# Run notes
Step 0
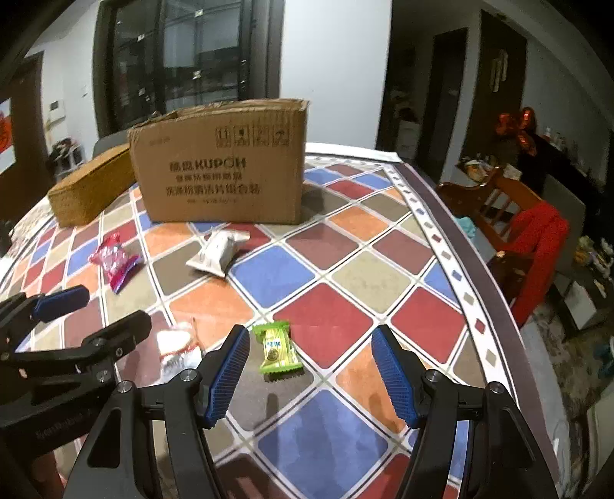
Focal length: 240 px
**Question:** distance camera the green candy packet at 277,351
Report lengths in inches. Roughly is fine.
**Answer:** 7

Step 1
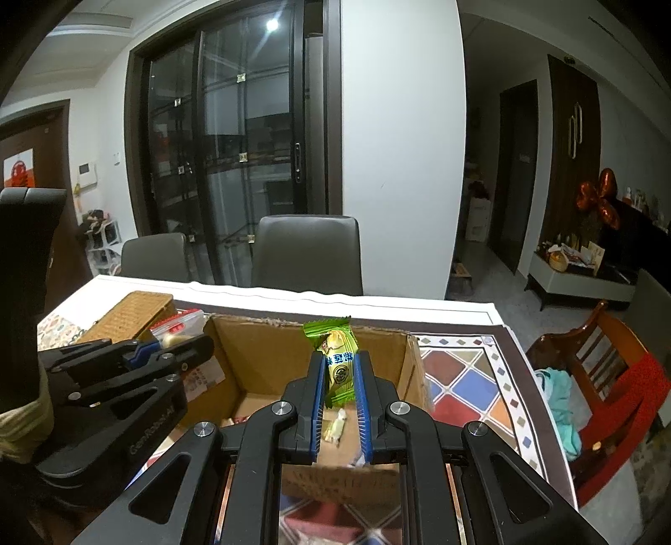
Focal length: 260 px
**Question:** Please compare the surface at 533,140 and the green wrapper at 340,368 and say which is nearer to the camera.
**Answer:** green wrapper at 340,368

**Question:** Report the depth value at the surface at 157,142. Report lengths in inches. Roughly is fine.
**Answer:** 51

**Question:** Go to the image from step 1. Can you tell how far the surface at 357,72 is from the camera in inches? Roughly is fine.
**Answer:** 35

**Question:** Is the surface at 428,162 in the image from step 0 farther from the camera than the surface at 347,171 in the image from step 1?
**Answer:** yes

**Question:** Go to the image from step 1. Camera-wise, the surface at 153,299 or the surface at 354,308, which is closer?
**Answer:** surface at 153,299

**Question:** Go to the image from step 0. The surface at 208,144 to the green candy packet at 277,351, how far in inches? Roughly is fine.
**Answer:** 9

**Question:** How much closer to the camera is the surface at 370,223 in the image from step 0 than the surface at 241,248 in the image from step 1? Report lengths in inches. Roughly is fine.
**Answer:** 51

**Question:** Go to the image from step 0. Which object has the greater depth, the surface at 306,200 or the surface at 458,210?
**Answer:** surface at 458,210

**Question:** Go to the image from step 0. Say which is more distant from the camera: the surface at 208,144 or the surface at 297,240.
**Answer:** surface at 297,240

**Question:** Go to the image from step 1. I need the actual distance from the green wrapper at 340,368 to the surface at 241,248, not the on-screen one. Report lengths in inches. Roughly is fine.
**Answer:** 65

